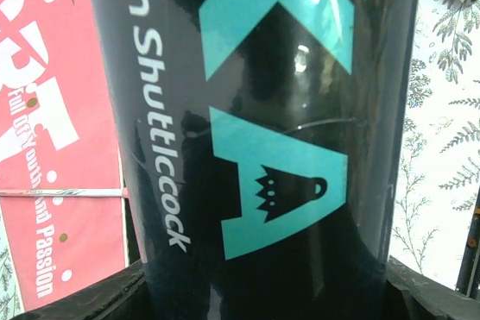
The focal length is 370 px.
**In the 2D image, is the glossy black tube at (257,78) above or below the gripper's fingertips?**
Above

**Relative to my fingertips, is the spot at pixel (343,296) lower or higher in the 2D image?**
Lower

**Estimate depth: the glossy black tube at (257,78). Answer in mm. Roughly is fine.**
About 57 mm

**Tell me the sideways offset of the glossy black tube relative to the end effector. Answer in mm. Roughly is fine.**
1 mm to the left

